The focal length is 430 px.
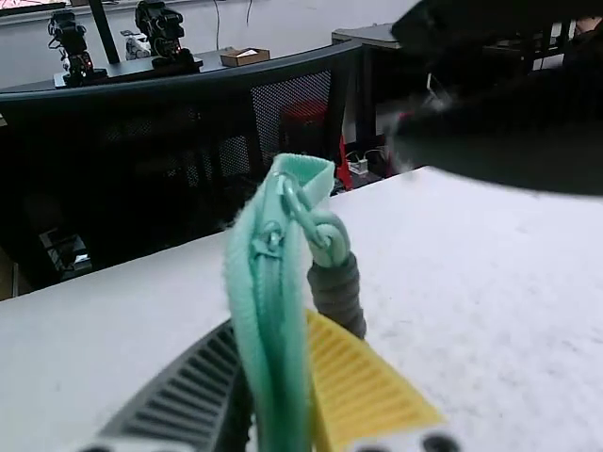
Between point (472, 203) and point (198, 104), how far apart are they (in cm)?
40.4

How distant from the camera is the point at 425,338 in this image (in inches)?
13.64

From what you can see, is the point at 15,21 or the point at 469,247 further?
the point at 15,21

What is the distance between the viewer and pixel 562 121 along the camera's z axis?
84 millimetres

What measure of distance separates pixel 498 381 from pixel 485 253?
0.155 meters

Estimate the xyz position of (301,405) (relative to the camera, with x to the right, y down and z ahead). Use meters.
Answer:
(0.002, 0.041, 0.095)

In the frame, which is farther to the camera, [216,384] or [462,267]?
[462,267]

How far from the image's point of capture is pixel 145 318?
1.248 ft

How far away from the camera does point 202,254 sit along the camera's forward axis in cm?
45.4

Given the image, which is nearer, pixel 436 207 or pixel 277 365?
pixel 277 365

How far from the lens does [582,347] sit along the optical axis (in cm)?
33.4

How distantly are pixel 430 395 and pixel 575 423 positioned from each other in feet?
0.308

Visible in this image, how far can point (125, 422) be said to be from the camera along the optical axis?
8.0 centimetres

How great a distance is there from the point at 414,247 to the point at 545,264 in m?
0.123

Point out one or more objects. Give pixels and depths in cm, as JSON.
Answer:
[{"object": "pouch", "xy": [268, 283], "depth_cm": 10.5}]

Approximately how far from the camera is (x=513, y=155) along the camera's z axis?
0.092 metres

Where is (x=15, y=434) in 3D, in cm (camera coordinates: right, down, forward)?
(-19.2, 14.8, 29.6)

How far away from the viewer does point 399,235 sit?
1.523ft
